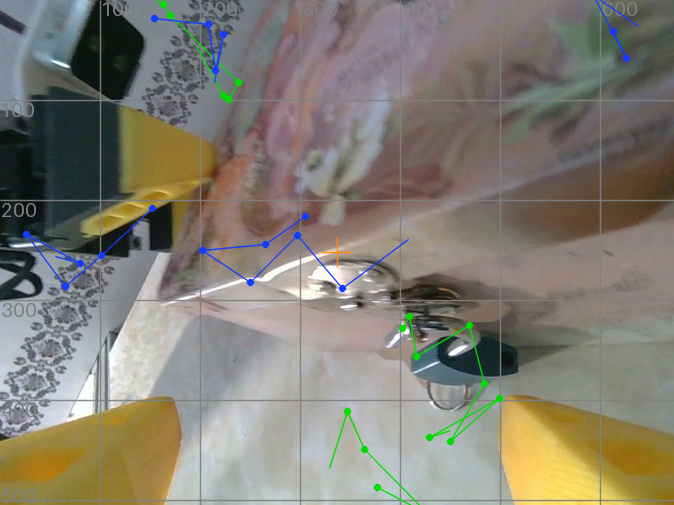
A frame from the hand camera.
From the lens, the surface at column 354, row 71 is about 11 cm away.
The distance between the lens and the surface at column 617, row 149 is 5 cm.
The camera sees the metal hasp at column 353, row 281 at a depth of 9 cm.
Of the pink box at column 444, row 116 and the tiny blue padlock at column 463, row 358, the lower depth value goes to the pink box.
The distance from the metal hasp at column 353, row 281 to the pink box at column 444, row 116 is 4 cm.
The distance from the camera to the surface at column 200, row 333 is 36 cm.
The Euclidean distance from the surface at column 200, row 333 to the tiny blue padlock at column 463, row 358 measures 29 cm.
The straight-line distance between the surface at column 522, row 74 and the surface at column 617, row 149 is 2 cm.
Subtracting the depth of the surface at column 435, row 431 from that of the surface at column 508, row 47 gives -8 cm.
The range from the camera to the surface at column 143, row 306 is 56 cm.
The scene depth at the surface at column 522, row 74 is 6 cm.
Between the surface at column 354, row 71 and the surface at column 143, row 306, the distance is 53 cm.
